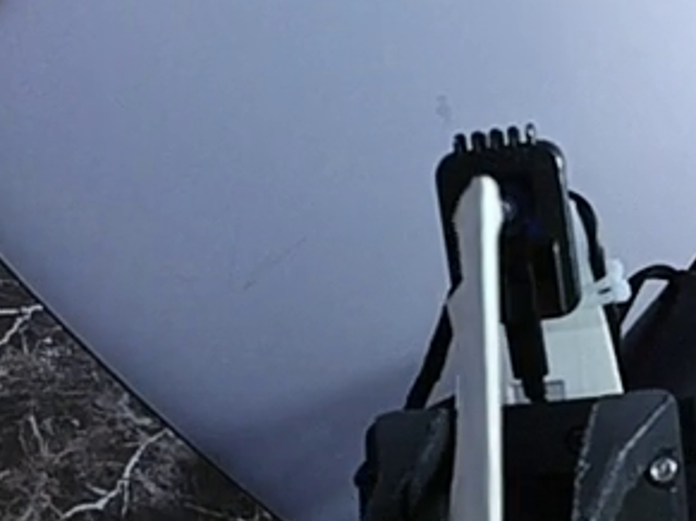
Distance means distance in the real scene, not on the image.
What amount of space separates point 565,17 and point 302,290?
1.173 feet

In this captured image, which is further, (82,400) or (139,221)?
(139,221)

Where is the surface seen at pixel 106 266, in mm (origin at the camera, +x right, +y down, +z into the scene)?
(-256, 9, 849)

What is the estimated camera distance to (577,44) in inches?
27.75

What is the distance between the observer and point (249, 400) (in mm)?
823

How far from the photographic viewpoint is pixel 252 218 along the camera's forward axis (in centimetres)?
80.1

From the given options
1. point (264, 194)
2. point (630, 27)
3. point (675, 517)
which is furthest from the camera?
point (264, 194)

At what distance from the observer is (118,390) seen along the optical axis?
2.489ft

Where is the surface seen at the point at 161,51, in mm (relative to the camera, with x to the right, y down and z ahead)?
(-194, -209, 809)

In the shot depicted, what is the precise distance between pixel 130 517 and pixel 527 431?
1.603ft

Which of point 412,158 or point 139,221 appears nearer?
point 412,158

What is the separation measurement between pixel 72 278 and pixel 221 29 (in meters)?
0.31

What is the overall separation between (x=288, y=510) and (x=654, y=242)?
45.2 centimetres

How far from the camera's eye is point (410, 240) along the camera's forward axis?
2.508 ft

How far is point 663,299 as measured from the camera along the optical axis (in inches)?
11.63

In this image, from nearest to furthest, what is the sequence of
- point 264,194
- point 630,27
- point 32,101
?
1. point 630,27
2. point 264,194
3. point 32,101

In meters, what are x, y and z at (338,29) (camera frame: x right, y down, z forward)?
(-0.012, -0.218, 0.760)

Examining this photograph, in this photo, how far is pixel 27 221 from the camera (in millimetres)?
871

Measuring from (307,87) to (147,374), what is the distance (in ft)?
1.12

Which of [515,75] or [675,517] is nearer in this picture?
[675,517]

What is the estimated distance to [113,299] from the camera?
85.1 centimetres

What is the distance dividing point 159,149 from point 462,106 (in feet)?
1.02

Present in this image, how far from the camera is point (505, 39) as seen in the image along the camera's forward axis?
721 mm
